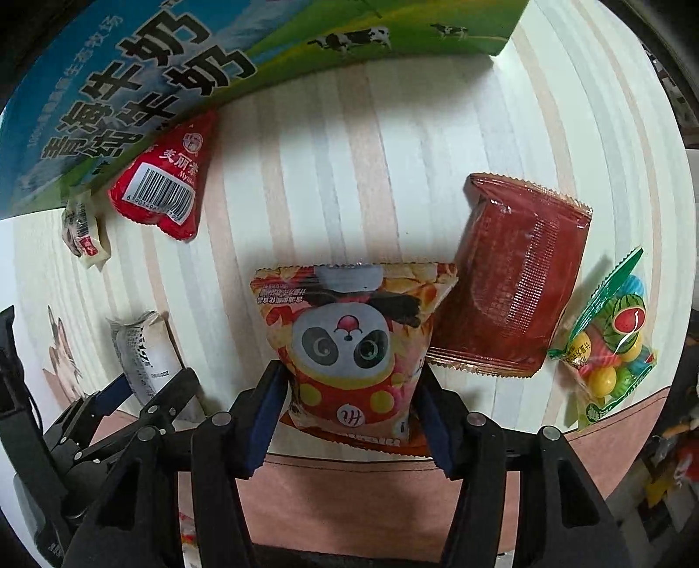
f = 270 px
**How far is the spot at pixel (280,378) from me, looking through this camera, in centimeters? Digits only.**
9.7

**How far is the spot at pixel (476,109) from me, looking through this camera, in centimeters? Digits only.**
7.6

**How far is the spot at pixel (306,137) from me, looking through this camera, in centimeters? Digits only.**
9.1

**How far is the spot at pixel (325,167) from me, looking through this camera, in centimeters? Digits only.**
9.3

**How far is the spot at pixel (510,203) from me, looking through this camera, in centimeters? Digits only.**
8.0

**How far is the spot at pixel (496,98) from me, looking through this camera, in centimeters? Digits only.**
7.2

